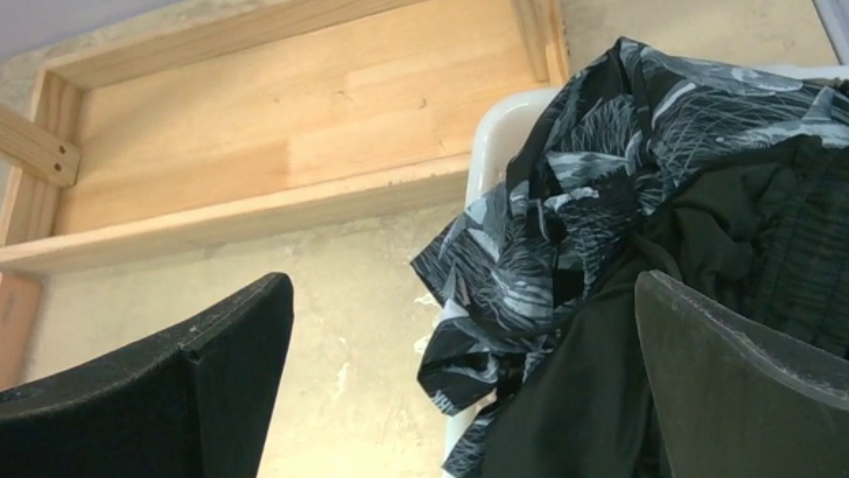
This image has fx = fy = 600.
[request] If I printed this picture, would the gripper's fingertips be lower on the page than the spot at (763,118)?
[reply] yes
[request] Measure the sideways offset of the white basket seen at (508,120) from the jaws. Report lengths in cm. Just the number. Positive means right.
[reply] 2.8
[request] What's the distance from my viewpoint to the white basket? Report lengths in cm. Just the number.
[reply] 40.2
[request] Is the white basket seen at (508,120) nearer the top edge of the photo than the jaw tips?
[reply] yes
